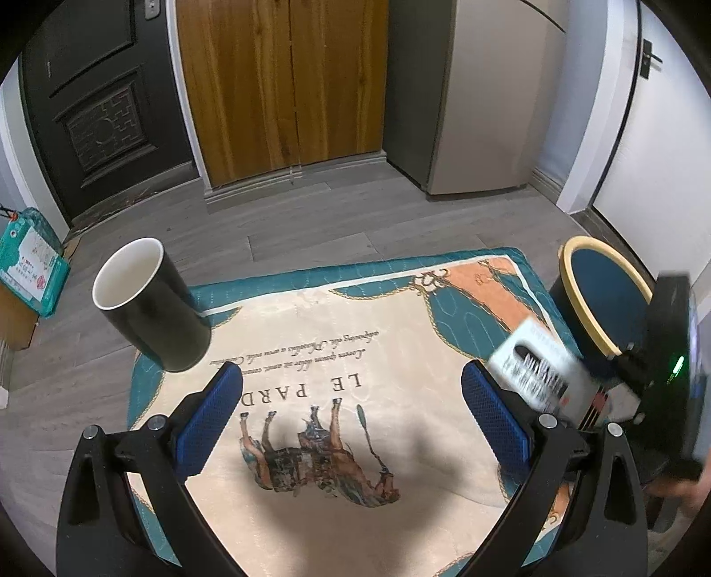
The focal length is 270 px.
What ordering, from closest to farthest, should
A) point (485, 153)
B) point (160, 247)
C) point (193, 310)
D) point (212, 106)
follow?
1. point (160, 247)
2. point (193, 310)
3. point (212, 106)
4. point (485, 153)

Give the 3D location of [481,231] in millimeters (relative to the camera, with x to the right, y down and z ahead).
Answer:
(384, -179, 740)

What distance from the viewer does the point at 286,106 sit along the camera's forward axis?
633mm

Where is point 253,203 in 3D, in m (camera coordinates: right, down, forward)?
(-0.319, -0.286, 0.813)

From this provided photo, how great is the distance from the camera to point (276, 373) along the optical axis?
23.8 centimetres

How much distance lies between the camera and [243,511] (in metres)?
0.154

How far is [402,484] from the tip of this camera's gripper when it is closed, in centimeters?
13.5

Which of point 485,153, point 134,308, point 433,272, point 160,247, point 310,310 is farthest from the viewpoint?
point 485,153

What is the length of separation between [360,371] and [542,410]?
164 mm

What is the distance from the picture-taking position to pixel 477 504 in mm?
157

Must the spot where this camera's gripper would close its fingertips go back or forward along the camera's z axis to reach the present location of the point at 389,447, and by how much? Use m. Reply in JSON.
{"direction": "forward", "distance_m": 0.068}

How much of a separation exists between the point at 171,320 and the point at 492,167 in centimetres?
97.0

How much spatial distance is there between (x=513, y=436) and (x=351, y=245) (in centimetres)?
64.5

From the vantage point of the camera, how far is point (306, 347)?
0.256 m

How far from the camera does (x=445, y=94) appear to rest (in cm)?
54.5

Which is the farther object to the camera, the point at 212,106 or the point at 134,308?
the point at 212,106

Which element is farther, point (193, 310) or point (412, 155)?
point (412, 155)

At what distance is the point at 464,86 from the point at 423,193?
1.295ft

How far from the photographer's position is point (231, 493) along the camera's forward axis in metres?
0.164

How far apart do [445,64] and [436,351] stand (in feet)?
2.275

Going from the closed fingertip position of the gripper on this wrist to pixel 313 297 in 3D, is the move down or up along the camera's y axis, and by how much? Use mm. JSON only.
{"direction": "up", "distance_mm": 28}

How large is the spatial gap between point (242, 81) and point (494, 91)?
703 mm

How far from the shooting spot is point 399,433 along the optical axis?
0.676 ft

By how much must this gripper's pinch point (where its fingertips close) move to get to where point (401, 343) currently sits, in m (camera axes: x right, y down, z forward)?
(0.049, 0.016, 0.130)

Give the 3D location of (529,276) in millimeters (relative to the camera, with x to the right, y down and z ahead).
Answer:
(232, -19, 303)

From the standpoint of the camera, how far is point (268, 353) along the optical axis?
25.1cm

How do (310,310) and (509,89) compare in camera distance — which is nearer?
(310,310)
